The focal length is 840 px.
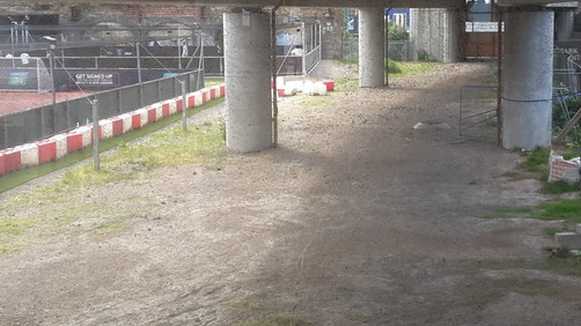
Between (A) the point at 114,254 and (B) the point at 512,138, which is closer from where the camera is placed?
(A) the point at 114,254

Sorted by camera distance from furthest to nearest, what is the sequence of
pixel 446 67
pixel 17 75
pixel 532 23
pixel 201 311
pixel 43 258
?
pixel 446 67, pixel 17 75, pixel 532 23, pixel 43 258, pixel 201 311

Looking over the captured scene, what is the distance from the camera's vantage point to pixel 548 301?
8.96 metres

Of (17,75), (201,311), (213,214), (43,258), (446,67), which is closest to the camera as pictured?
(201,311)

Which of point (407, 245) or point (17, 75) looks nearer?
point (407, 245)

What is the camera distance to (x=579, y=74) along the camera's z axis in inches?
1044

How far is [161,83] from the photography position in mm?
28305

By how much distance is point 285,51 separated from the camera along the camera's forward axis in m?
46.3

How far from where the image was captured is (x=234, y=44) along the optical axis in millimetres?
19419

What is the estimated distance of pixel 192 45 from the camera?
4367 centimetres

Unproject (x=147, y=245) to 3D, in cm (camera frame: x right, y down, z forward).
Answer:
(-199, 116, 1191)

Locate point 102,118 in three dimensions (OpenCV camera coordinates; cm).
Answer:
(-520, -124, 2367)

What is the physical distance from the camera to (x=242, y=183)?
16.3m

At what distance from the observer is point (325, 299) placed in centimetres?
938

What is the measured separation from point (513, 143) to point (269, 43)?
6154mm

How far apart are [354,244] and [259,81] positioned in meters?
8.64

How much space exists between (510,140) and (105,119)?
428 inches

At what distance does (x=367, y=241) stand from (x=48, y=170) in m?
8.52

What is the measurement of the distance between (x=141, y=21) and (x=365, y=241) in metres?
30.2

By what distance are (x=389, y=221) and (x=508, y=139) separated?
7.28 metres

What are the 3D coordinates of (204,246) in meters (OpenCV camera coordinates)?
(-1.20, 1.17, 11.83)

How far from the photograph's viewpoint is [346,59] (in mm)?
49487
